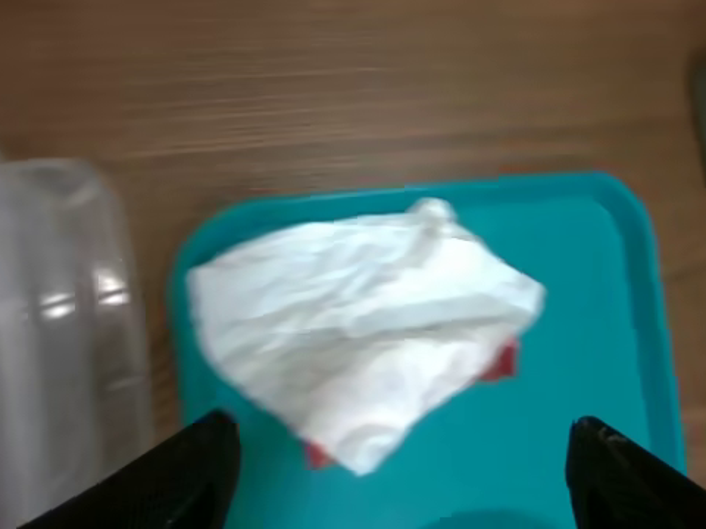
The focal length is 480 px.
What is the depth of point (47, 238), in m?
0.245
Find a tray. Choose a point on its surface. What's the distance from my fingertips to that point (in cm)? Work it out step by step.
Where the fingertips would meet: at (401, 435), depth ≈ 9.5 cm
Tray: at (474, 469), depth ≈ 29.9 cm
Ahead = object depth − fingertip depth = 29.9 − 9.5 = 20.4 cm
Right of the fingertips ≈ 4.4 cm
Down from the fingertips ≈ 9.3 cm
Total distance = √(ahead² + right² + down²) = √(20.4² + 4.4² + 9.3²) = 22.8 cm
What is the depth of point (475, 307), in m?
0.280
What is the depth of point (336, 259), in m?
0.279
